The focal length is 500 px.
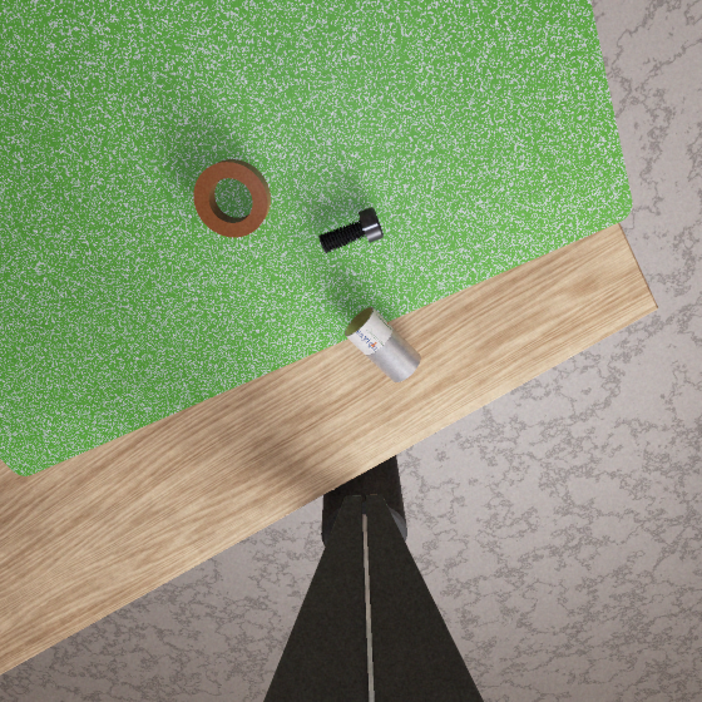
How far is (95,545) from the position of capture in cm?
54.9

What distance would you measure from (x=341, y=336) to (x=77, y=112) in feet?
0.846

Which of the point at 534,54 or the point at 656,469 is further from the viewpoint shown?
the point at 656,469

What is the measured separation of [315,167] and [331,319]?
0.124 metres

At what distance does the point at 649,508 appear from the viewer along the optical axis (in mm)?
1708

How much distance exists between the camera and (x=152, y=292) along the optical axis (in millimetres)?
418

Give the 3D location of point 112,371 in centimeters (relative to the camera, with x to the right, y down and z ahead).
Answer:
(-21.5, 1.9, 45.1)

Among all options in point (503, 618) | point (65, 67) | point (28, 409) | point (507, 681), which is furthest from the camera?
point (507, 681)

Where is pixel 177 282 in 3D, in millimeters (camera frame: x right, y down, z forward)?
(-144, -57, 415)

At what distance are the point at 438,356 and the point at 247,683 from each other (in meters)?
2.252

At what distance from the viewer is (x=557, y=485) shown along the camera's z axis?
5.440ft

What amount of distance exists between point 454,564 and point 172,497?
1.548 metres

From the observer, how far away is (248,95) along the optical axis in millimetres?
354

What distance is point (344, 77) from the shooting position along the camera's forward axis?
349 millimetres

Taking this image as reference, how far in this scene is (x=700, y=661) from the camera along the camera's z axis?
2.096 meters

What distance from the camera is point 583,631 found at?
1998mm

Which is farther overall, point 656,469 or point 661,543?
point 661,543

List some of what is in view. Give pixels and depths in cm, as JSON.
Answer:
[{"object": "bolt", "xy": [354, 232], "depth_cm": 38.0}, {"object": "battery", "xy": [382, 345], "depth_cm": 40.7}]
